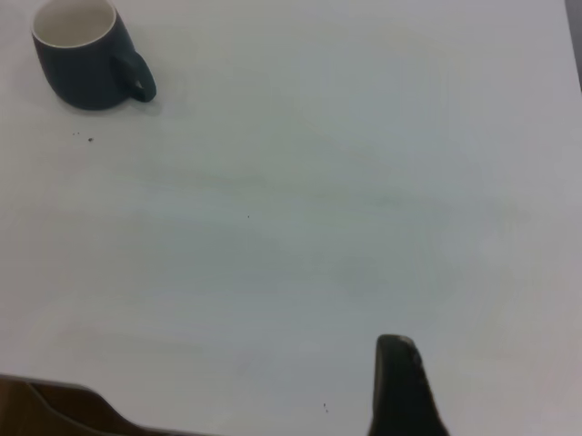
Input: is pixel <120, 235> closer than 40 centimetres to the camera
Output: no
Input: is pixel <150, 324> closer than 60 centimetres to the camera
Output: yes
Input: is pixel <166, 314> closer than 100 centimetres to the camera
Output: yes
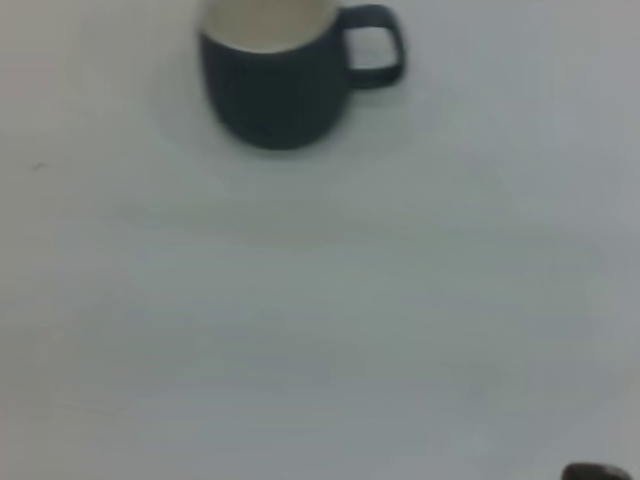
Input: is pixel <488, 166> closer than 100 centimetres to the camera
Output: yes
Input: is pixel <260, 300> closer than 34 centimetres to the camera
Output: no
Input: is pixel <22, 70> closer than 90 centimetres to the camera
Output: yes
